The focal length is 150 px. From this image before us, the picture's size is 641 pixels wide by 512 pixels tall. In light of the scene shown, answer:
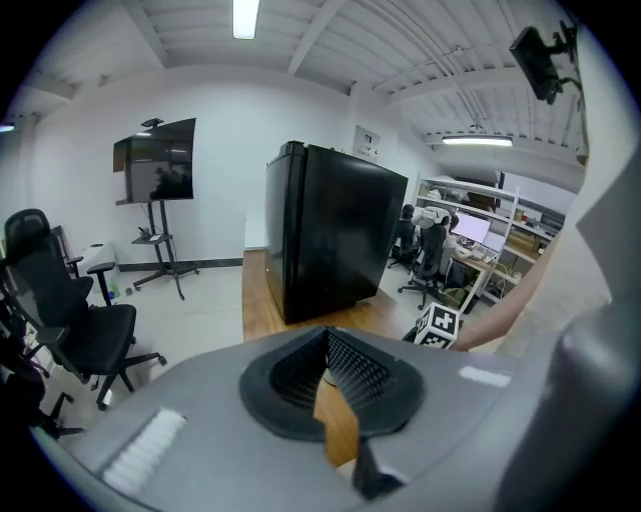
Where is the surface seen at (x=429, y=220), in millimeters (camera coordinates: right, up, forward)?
(1153, 357, 1432)

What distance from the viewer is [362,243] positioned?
0.432 meters

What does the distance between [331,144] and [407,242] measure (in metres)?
1.957

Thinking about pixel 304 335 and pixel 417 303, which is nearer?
pixel 304 335

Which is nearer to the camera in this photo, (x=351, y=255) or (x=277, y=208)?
(x=277, y=208)

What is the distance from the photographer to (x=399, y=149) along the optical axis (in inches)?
87.71

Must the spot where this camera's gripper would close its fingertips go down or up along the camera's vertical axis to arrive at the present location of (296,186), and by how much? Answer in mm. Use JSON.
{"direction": "up", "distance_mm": 189}

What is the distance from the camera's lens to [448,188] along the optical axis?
2756 mm

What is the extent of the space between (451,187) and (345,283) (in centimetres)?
392.5

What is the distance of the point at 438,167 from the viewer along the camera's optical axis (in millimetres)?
2934

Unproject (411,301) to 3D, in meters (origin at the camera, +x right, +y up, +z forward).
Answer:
(1.142, -0.630, 1.755)

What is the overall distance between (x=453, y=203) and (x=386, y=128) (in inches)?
73.95

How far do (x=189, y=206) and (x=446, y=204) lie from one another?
13.833 ft

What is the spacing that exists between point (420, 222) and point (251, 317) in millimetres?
1809

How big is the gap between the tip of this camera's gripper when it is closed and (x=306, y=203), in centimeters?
25.9

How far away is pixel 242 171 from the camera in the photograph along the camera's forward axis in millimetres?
1518

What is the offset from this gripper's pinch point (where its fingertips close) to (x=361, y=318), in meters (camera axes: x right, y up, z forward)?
(0.127, -0.179, 0.394)

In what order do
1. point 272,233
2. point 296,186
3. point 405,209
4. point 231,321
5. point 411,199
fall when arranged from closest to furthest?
1. point 296,186
2. point 272,233
3. point 231,321
4. point 405,209
5. point 411,199

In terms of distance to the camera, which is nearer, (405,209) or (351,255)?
(351,255)

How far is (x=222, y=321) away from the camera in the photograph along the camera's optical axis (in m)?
1.132

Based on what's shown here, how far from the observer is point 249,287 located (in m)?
0.569

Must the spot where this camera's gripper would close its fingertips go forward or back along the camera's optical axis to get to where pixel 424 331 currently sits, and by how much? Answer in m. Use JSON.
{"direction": "forward", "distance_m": 0.128}

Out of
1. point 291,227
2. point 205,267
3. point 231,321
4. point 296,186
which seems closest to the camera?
point 296,186

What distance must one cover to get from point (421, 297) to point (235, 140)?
307.4cm

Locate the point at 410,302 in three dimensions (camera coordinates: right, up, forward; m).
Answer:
(1.121, -0.638, 1.743)

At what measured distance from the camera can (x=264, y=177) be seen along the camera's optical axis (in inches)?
64.96

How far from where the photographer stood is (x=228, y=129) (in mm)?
1250
